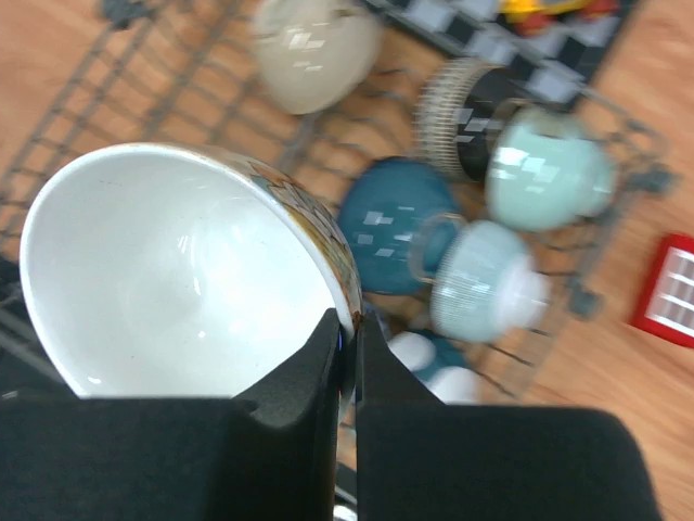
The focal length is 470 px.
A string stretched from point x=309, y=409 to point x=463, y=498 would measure 0.047 m.
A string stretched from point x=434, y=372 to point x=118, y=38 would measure 0.456 m.
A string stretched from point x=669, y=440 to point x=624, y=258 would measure 0.187 m.
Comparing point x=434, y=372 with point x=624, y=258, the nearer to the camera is point x=434, y=372.
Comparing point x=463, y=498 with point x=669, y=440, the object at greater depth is point x=669, y=440.
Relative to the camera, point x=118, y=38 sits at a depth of 0.488 m.
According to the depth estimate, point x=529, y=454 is 0.031 m from the camera.
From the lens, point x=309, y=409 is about 0.074 m away.
